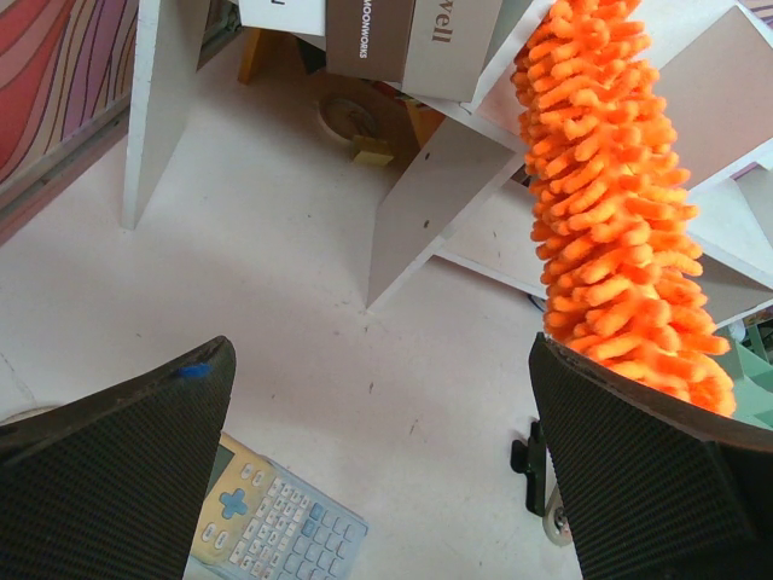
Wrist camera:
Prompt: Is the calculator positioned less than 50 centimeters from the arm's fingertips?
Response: yes

